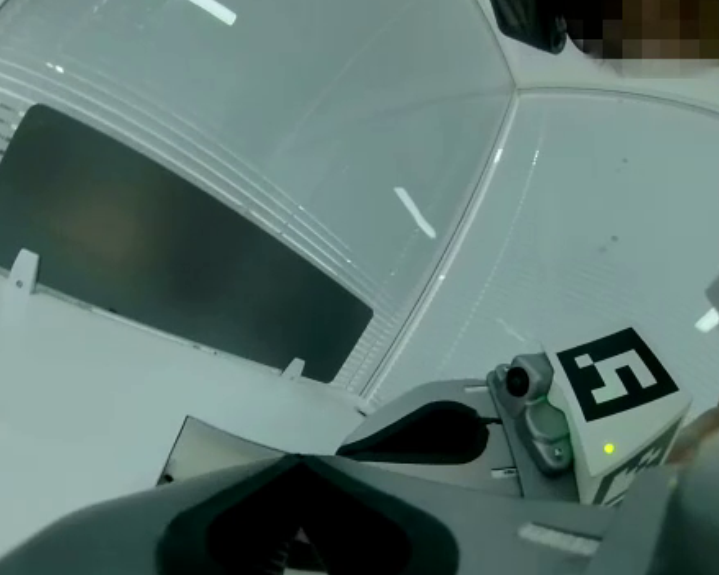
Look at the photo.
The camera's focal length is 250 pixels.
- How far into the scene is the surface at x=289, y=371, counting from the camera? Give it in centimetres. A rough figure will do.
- 57 centimetres
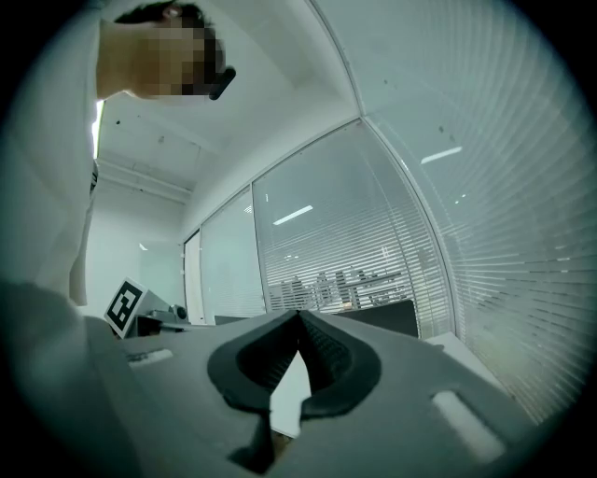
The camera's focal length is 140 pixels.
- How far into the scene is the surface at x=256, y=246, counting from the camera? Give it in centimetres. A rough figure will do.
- 122 centimetres
